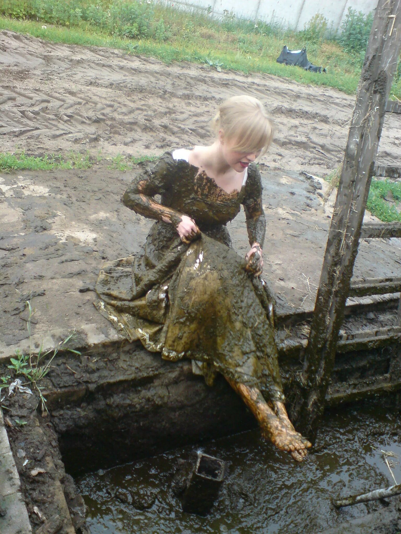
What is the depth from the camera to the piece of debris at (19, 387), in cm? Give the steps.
Edge pixels: (8, 393), (32, 393)
Real size across the view ≈ 13.4 cm
Size in pixels = 32 − 8 = 24 px
Focal length ≈ 470 px
Depth = focal length × real size / size in pixels = 470 × 13.4 / 24 = 262.4 cm
